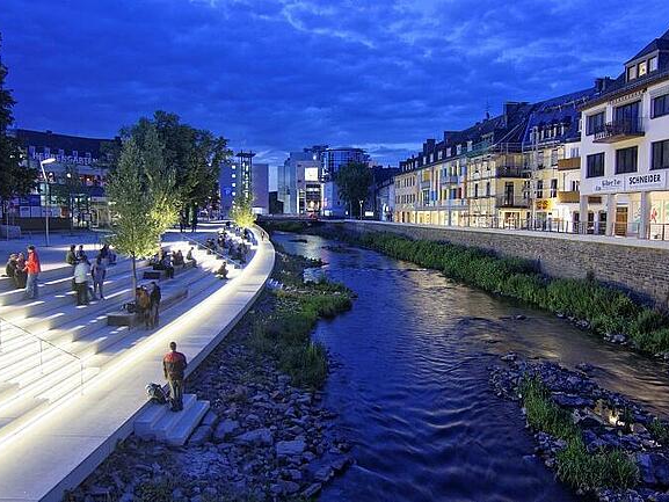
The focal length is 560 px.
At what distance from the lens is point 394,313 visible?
95.9ft

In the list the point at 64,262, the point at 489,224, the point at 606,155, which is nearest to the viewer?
the point at 64,262

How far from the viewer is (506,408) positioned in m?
15.8

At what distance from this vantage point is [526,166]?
63.7 metres

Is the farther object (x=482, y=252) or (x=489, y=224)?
(x=489, y=224)

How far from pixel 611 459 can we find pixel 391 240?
189 ft

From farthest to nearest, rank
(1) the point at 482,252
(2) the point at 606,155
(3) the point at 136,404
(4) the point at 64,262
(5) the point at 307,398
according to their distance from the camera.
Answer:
(1) the point at 482,252 → (2) the point at 606,155 → (4) the point at 64,262 → (5) the point at 307,398 → (3) the point at 136,404

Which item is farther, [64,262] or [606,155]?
[606,155]

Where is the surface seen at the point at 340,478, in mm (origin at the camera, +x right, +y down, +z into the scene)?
(129, 4753, 11694)

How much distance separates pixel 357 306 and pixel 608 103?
2284 centimetres

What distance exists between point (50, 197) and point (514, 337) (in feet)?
205

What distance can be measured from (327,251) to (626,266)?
47.3 meters

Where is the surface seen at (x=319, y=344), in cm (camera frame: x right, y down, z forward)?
(-54, 347, 2067)

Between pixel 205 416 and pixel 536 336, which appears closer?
pixel 205 416

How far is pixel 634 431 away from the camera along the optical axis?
44.9 ft

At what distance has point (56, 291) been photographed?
18.4m

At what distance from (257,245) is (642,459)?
50.8 metres

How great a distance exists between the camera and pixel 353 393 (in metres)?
16.9

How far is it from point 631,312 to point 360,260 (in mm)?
35645

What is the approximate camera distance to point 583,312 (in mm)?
26835

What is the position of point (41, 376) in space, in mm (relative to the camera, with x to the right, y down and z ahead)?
(-6302, 2696, 12329)

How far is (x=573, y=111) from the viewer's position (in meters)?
58.1

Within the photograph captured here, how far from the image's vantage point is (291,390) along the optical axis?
16.2m
